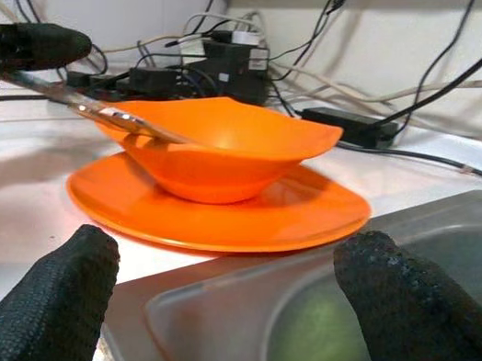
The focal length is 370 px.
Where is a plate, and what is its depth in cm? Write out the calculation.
Position in the image: (304, 210)
Opposite edges: (70, 194), (369, 216)
Size in pixels = sqrt((369 - 70)**2 + (216 - 194)**2) = 300 px
Actual size ~ 22.0 cm
Depth = focal length * actual size / size in pixels = 370 * 22.0 / 300 = 27.1 cm
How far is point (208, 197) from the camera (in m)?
0.282
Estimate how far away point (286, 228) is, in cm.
26.4
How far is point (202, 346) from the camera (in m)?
0.169
